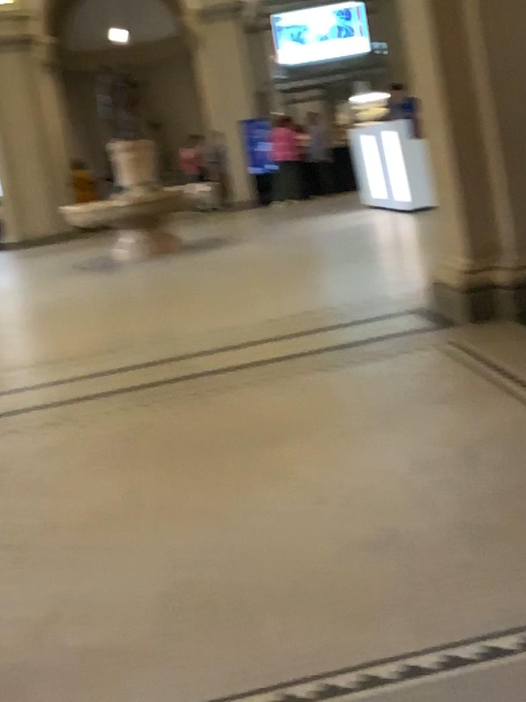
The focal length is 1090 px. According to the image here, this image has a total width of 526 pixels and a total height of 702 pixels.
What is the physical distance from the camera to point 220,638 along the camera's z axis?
240 cm

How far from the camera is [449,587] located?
7.96 ft

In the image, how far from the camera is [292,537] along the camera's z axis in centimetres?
293

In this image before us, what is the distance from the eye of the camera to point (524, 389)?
13.0ft

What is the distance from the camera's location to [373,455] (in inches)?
138

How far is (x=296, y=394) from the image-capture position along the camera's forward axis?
4.51 metres

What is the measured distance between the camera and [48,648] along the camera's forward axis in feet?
8.29

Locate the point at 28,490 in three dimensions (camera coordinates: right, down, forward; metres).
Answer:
(-0.81, 0.48, 3.83)

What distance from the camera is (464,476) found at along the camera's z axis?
315cm

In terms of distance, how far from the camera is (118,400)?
505 cm
